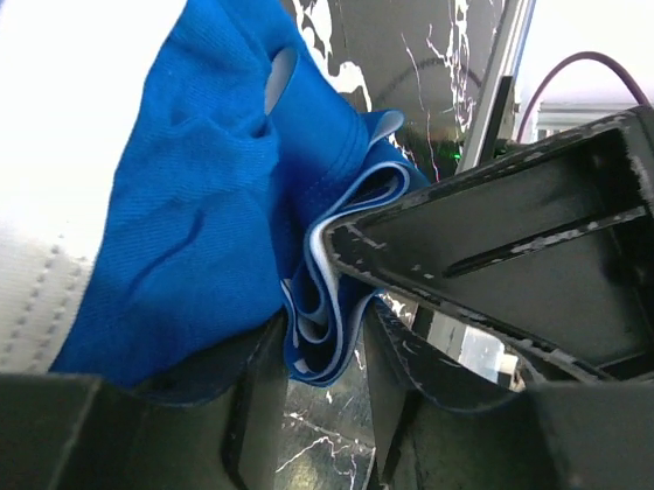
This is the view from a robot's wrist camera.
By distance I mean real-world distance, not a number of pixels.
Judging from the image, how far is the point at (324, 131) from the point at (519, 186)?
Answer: 5.4 centimeters
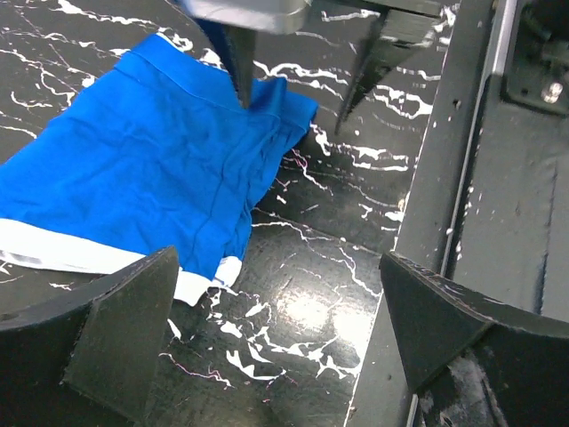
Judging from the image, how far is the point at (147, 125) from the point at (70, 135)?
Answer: 5.5 centimeters
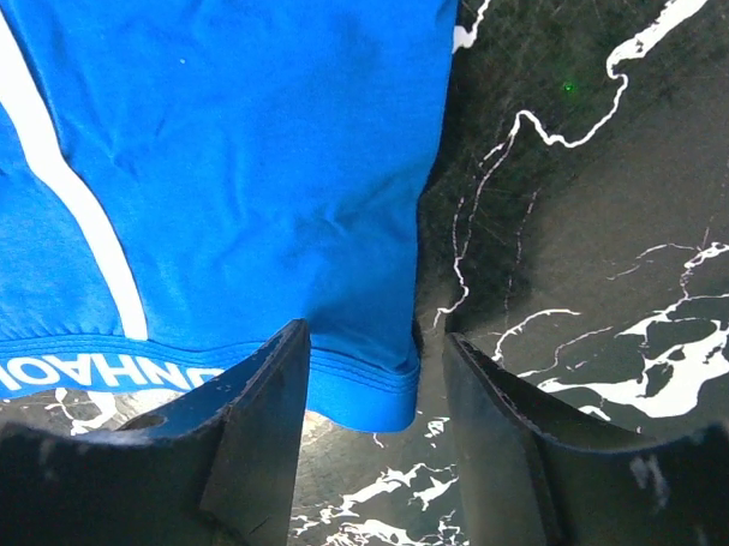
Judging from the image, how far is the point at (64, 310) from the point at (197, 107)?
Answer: 10.0 centimeters
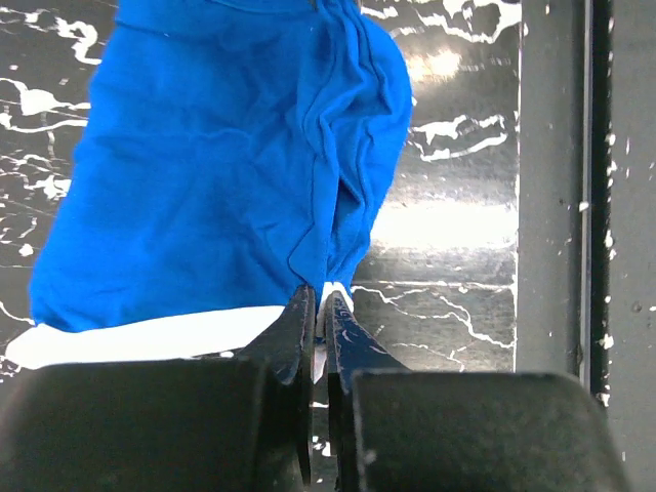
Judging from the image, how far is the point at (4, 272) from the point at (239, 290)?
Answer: 13.4 centimeters
